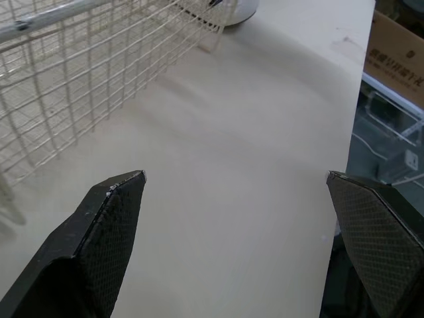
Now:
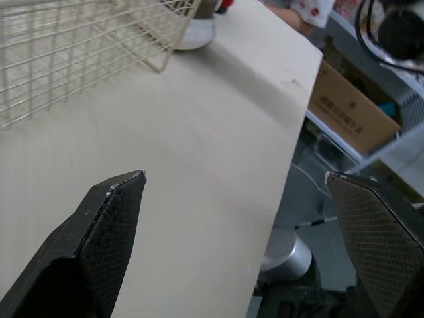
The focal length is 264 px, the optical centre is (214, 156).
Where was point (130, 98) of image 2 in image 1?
[189, 84]
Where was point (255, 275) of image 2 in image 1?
[330, 243]
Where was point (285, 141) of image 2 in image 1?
[345, 107]
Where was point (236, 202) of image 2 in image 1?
[303, 174]
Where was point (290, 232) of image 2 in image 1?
hidden
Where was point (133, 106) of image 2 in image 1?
[193, 91]
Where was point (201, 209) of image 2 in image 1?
[271, 183]
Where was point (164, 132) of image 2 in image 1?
[225, 113]
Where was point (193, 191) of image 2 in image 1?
[261, 167]
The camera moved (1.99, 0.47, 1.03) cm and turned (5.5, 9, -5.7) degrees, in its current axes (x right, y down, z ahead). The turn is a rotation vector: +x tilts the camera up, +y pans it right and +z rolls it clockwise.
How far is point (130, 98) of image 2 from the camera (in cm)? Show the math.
In image 1: (189, 84)
Lens distortion: small
Corrected for the turn = (189, 84) rotated by (-5.5, -9, 5.7) degrees = (153, 105)
Parallax in x = 153 - 130 = 23 px
Pixels from centre = 153 - 214 = -61 px
Depth = (focal length * move right - pixels from centre * move ahead) / parallax = (264 * 1.99 - (-61) * 1.03) / 23 = (525.36 - (-62.83)) / 23 = 588.19 / 23 = 25.6 cm
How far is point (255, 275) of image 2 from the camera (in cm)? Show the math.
In image 1: (330, 243)
Lens distortion: small
Corrected for the turn = (330, 243) rotated by (-5.5, -9, 5.7) degrees = (277, 276)
Parallax in x = 277 - 255 = 22 px
Pixels from centre = 277 - 214 = 63 px
Depth = (focal length * move right - pixels from centre * move ahead) / parallax = (264 * 1.99 - 63 * 1.03) / 22 = (525.36 - 64.89) / 22 = 460.47 / 22 = 20.9 cm
